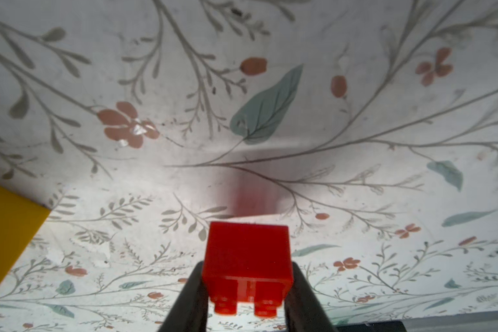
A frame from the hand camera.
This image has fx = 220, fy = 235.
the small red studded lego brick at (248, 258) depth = 3 inches
